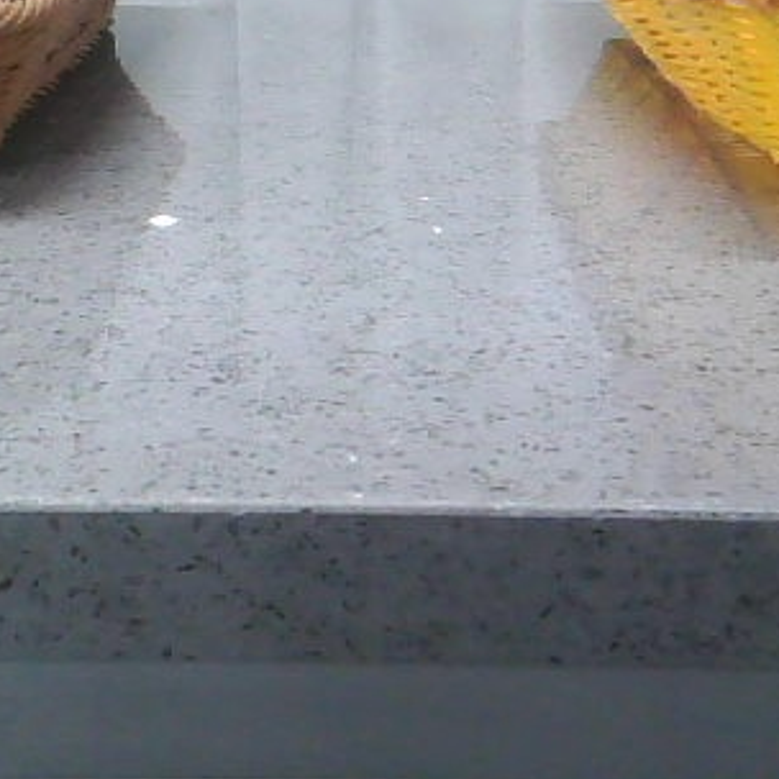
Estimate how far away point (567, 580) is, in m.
0.255
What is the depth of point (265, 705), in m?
0.294
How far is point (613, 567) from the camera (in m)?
0.254
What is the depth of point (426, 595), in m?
0.258
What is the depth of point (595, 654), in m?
0.262
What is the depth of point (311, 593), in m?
0.258
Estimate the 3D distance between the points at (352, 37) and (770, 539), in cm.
66.2
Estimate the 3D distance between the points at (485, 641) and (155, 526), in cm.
7.2
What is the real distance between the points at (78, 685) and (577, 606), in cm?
11.9
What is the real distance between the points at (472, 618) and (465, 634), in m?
0.004
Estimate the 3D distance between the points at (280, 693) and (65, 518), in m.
0.073
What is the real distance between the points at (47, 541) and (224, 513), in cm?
3.6
